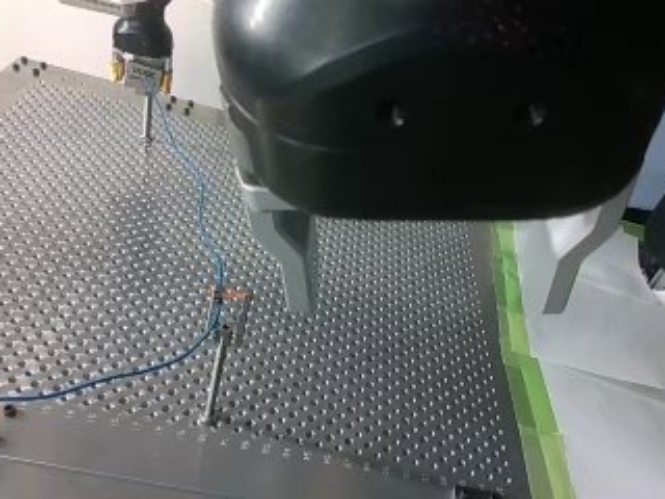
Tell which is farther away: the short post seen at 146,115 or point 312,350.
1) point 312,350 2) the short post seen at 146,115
2
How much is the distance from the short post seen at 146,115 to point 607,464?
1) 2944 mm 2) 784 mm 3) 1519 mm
2
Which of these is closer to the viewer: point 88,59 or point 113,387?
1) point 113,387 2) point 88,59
1
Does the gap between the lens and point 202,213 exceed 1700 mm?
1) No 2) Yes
1
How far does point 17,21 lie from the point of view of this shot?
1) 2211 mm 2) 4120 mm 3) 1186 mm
3
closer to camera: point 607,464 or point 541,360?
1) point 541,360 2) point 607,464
2
